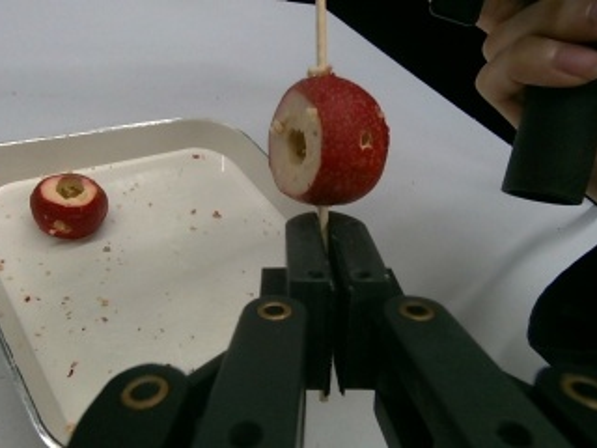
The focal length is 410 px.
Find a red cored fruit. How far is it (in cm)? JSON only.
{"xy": [69, 204], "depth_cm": 16.5}
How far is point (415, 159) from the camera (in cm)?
34.3
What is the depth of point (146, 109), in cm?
26.4
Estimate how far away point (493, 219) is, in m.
0.316
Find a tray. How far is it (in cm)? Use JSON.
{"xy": [122, 299], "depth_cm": 16.3}
